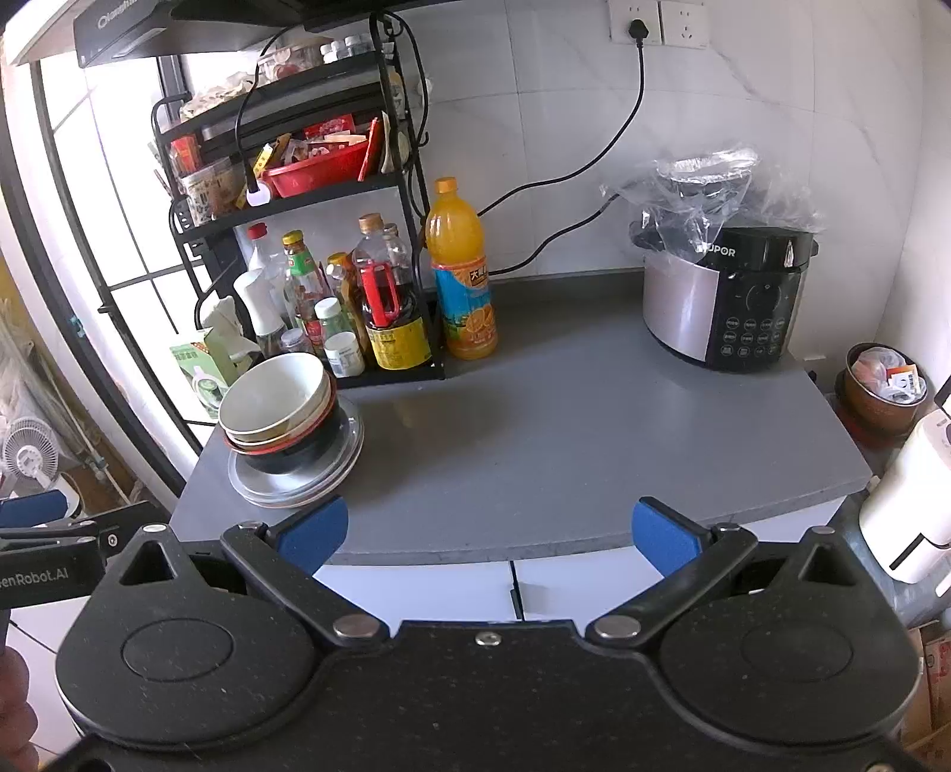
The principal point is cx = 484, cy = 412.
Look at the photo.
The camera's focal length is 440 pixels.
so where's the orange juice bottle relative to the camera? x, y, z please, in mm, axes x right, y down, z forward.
(-47, -224, 587)
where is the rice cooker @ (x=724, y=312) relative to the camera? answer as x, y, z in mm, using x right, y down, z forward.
(324, -105, 533)
